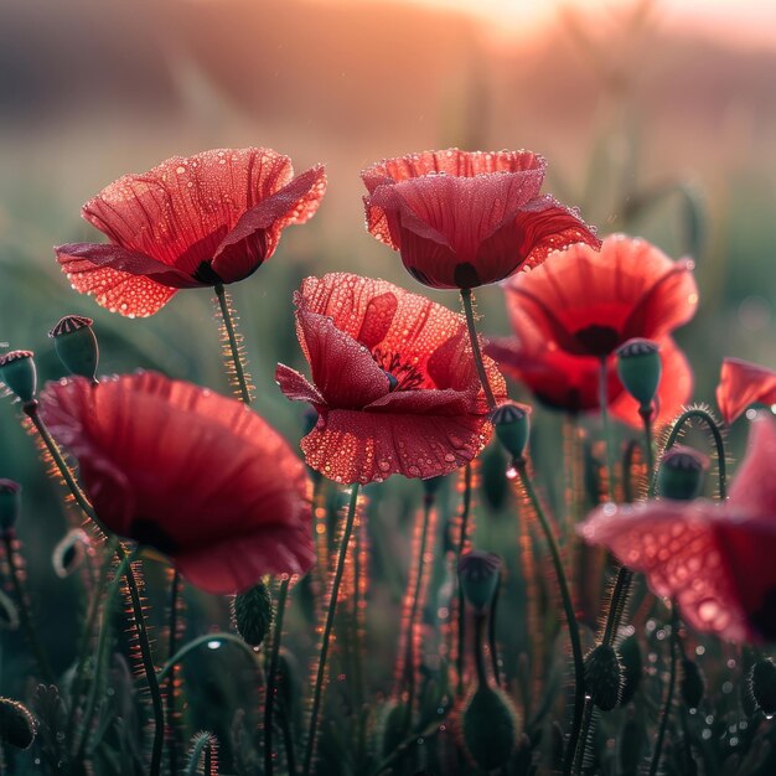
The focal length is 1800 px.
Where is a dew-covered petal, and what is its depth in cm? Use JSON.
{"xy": [393, 445], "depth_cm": 47.8}
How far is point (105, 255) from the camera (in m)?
0.487
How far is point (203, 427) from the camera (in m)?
0.412
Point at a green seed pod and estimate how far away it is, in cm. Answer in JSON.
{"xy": [489, 728], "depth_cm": 51.2}
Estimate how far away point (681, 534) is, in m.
0.395
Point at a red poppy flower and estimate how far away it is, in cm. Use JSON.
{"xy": [186, 476], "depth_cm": 41.9}
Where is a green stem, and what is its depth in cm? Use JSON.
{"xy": [327, 631], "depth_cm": 50.0}
